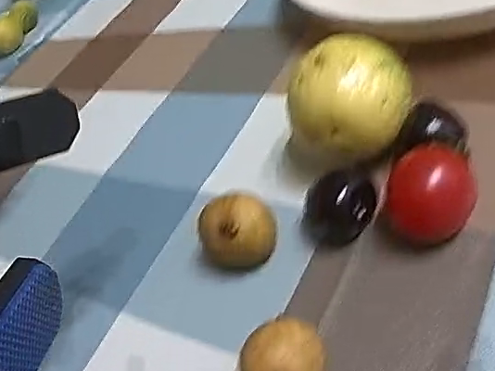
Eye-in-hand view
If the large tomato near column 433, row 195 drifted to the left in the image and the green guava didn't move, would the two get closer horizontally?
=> yes
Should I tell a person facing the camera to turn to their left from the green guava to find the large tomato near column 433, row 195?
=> yes
